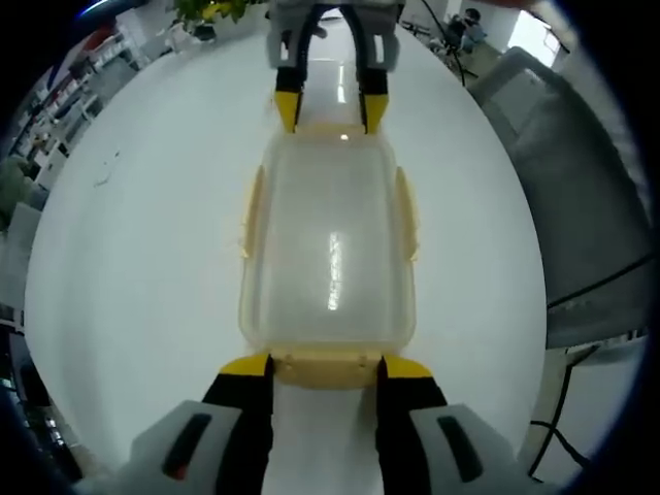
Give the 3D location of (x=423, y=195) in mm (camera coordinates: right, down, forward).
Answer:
(82, -51, 166)

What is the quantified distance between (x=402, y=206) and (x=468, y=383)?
14.5 cm

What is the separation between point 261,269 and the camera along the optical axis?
136 millimetres

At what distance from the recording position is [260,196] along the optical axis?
14.8 centimetres

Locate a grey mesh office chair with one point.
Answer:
(588,217)

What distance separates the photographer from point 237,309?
0.452ft

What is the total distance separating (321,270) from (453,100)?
32.7 cm

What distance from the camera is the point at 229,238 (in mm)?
154

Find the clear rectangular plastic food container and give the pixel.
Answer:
[328, 251]

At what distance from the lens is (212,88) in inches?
9.35

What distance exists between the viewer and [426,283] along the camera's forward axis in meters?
0.143

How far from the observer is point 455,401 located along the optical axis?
0.114 metres

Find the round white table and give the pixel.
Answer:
[134,258]

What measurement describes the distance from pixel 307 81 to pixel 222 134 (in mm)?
141

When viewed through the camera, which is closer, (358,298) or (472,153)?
(358,298)

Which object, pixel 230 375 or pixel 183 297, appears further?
pixel 183 297

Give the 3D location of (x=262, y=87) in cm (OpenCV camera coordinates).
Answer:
(-8.8, -23.4, 22.5)

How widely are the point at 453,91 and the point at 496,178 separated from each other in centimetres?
20.0

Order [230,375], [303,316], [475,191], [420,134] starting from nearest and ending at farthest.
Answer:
[230,375]
[303,316]
[475,191]
[420,134]

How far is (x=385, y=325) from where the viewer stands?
4.91 inches
